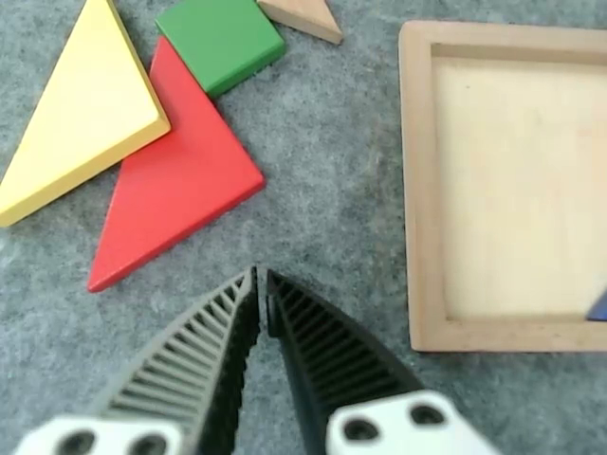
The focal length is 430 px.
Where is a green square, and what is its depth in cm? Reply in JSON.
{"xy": [224, 40], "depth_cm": 15.6}
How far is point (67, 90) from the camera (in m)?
0.144
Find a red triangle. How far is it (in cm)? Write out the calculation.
Location: (196, 172)
Endpoints: (122, 163), (245, 199)
Size in pixels = sqrt((245 - 122)^2 + (199 - 163)^2) = 128 px
Physical size: about 4.4 cm
Depth = focal length * physical size / size in pixels = 430 * 4.4 / 128 = 14.8 cm
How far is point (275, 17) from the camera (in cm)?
16.9
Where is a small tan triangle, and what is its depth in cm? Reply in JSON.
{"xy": [308, 16], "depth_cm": 16.6}
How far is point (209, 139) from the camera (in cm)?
15.0
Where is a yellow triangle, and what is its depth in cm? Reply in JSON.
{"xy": [98, 113], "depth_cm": 14.0}
